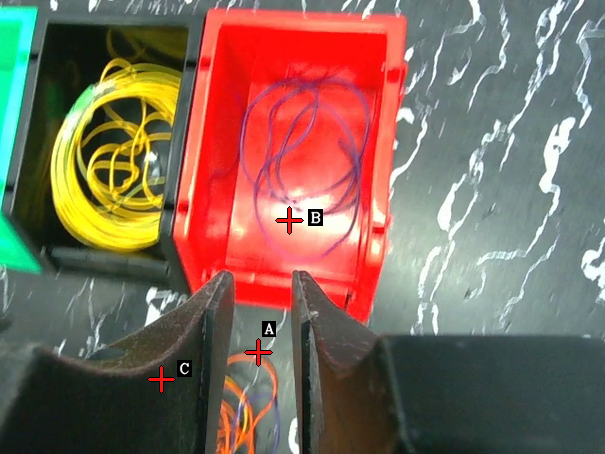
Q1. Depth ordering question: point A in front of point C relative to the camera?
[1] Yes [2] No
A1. [2]

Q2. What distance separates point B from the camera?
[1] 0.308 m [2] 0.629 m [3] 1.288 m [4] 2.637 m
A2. [1]

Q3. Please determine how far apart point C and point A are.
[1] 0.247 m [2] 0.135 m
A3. [1]

